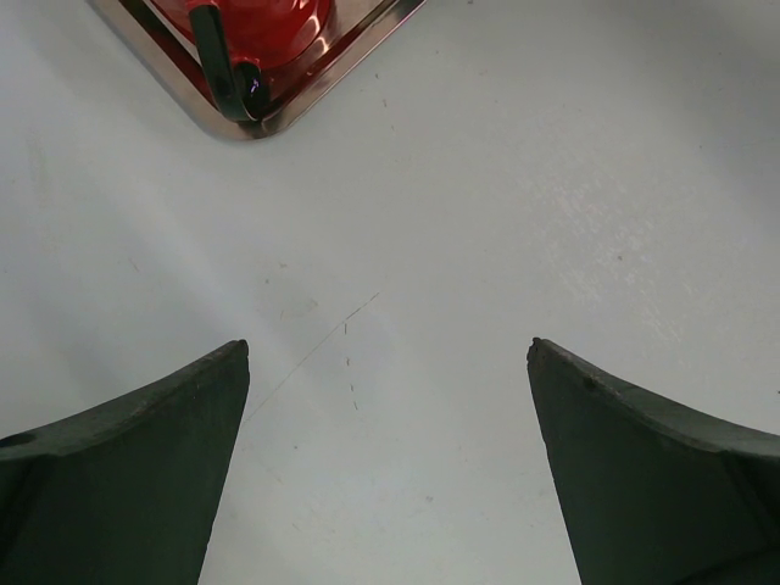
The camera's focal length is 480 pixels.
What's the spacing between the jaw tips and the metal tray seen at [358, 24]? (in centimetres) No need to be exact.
approx. 20 cm
